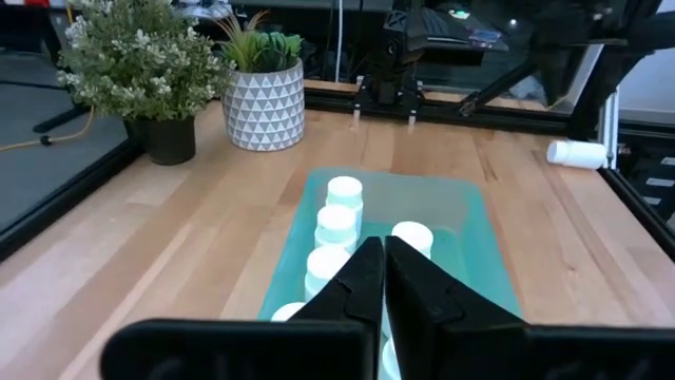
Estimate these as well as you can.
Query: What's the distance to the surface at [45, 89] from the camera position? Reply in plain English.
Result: The depth of the surface at [45, 89] is 3.111 m.
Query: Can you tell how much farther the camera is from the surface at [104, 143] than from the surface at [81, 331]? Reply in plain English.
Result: How much farther the surface at [104, 143] is than the surface at [81, 331] from the camera: 2.075 m.
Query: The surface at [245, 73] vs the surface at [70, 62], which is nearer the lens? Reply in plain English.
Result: In the depth comparison of the surface at [245, 73] and the surface at [70, 62], the closer one is the surface at [70, 62].
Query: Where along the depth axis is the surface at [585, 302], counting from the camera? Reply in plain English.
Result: From the viewpoint of this photo, the surface at [585, 302] is 0.341 m away.
